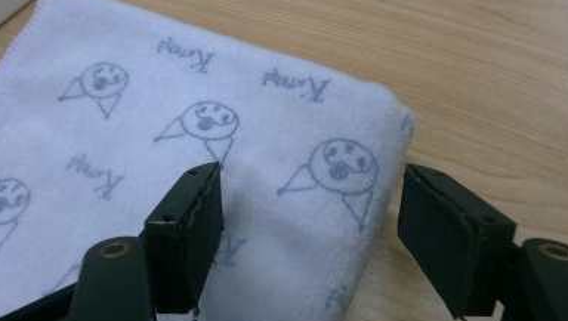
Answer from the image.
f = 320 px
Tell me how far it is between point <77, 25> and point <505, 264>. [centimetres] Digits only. 17.8
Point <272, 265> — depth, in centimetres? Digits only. 8.8
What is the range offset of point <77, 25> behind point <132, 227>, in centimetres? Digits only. 5.5
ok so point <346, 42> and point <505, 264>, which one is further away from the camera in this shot point <346, 42>
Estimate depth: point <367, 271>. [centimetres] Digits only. 11.0
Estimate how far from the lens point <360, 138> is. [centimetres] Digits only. 10.1
